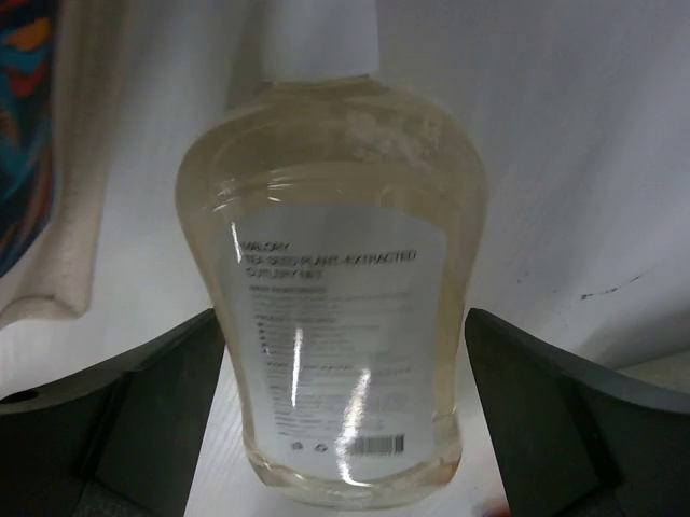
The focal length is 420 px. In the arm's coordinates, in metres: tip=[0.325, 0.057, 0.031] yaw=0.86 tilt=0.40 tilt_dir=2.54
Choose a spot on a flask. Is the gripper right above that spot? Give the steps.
Flask: pixel (345, 205)
Spot straight below the gripper: (344, 318)
Offset right in the image: about 0.002 m
Offset up in the image: about 0.049 m
Image right, in the arm's axes = (cos(yaw), sin(yaw)) = (cos(0.86), sin(0.86)) = (0.652, 0.758)
Image up, in the arm's axes = (-sin(yaw), cos(yaw)) = (-0.758, 0.652)
Move = offset right * image right + offset up * image up = 0.002 * (0.652, 0.758) + 0.049 * (-0.758, 0.652) = (-0.036, 0.033) m
Goal = tip + move = (0.325, 0.057) + (-0.036, 0.033) = (0.289, 0.090) m
Distance to move = sqrt((-0.036)^2 + 0.033^2) = 0.049 m
Lined up (within 0.02 m)? 0.049 >= 0.02, so no
